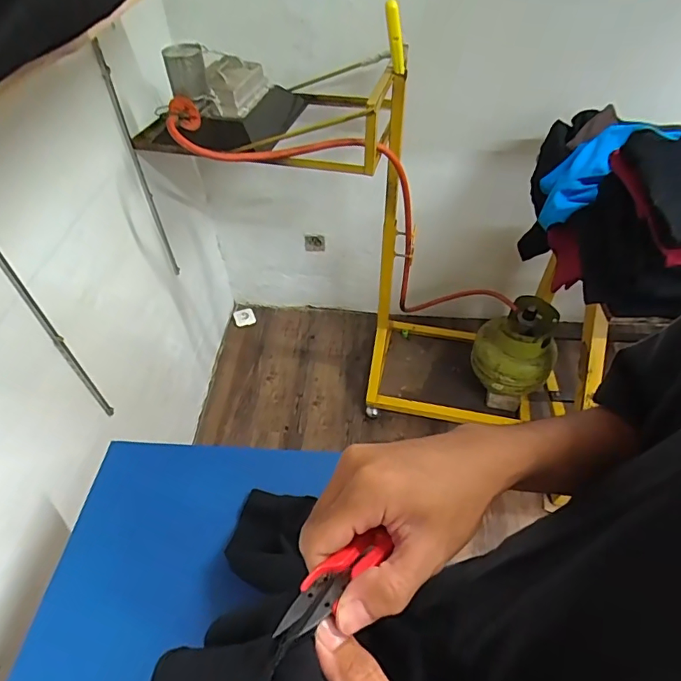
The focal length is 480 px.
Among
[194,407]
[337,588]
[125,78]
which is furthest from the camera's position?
[194,407]

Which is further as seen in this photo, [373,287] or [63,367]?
[373,287]

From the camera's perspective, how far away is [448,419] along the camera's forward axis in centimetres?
163.3

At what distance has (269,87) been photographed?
3.983 feet

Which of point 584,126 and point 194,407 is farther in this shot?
point 194,407

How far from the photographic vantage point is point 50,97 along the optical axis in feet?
3.014

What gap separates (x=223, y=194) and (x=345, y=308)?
2.415 feet

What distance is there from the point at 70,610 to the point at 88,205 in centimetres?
81.9

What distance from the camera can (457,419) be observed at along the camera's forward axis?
161.5 centimetres

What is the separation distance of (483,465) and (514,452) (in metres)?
0.030

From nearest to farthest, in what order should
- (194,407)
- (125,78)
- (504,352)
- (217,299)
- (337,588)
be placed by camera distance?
1. (337,588)
2. (125,78)
3. (504,352)
4. (194,407)
5. (217,299)

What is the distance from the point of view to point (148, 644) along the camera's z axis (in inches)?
23.47

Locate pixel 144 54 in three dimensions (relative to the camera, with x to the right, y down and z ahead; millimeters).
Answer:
(-479, -700, 1165)

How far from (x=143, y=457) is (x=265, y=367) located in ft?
3.858

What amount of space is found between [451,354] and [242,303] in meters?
0.916

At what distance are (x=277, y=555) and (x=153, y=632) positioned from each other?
19.4 cm

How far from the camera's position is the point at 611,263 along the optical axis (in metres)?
0.892

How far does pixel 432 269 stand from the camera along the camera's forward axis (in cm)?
183.0

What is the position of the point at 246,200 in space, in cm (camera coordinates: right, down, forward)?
(-32.8, -48.9, 166.3)

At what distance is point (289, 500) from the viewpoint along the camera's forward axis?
712mm

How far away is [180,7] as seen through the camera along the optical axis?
1372 millimetres

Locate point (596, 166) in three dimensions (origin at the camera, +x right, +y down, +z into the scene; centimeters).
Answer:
(56.5, -38.4, 105.4)

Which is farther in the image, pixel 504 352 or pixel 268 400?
pixel 268 400
